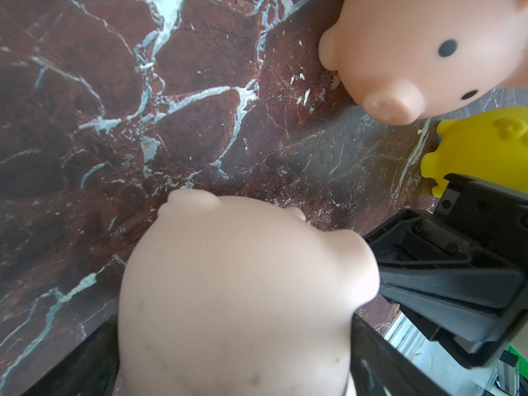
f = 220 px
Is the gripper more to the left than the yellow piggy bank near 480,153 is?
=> yes
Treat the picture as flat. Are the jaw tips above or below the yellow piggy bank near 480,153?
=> below
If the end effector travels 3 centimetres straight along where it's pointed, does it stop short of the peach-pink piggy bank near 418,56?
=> yes
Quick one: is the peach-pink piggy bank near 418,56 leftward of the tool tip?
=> no
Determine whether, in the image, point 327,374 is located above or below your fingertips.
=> below
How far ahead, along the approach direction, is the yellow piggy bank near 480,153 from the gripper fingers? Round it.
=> approximately 16 centimetres
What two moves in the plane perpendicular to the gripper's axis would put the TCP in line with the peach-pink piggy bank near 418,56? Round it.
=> right by 10 centimetres, up by 10 centimetres
